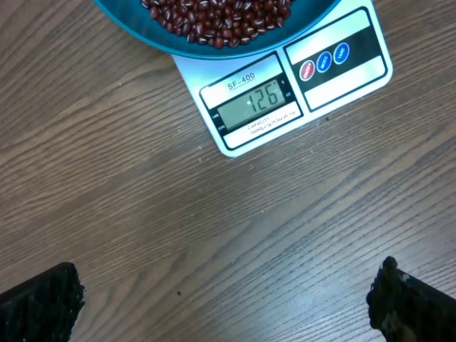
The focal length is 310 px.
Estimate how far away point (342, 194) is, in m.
0.28
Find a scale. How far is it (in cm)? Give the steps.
Position in the image: (263, 93)
Opposite edges: (199, 108), (385, 46)
Size in the image = sqrt((385 - 199)**2 + (108 - 46)**2) = 196 px
Real size ~ 15.4 cm
Distance from the camera = focal length * real size / size in the image = 310 * 15.4 / 196 = 24.4 cm
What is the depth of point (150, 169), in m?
0.28
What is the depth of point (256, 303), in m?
0.30
